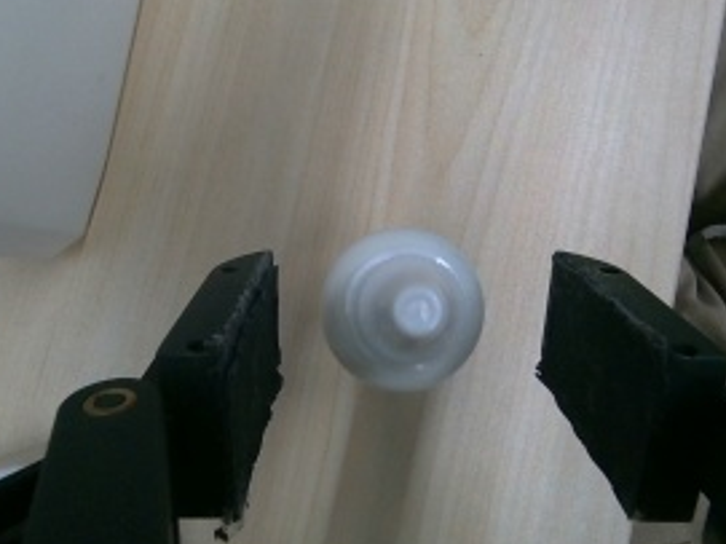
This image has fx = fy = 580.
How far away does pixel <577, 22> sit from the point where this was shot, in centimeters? Around 16.1cm
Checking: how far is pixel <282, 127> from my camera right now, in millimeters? Around 161mm
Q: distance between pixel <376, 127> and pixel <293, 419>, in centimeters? Around 8.3cm
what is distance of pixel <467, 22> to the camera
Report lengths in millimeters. Around 161mm
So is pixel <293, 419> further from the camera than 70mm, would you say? Yes
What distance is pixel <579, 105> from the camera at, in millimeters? Around 160mm
